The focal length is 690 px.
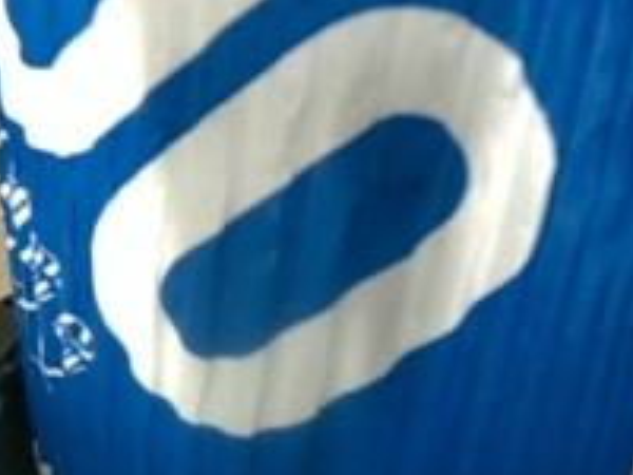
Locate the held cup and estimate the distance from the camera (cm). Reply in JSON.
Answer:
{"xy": [337, 261], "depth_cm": 4.5}

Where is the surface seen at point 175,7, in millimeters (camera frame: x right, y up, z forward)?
(-9, 14, 43)

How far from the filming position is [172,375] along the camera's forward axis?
48 mm

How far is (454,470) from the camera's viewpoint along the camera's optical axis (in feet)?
0.162

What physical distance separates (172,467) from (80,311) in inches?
0.53

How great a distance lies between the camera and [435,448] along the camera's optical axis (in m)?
0.048

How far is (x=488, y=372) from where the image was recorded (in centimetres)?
4.9

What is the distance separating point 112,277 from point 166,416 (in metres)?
0.011

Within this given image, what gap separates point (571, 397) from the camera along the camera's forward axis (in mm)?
53

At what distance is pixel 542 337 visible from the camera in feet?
0.164

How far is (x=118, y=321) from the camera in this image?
4.8cm

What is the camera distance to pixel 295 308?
0.149 feet

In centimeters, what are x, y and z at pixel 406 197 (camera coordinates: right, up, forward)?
(0.6, 0.2, 4.5)

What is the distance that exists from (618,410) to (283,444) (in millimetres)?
28

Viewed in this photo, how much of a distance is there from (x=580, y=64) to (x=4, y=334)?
0.065m
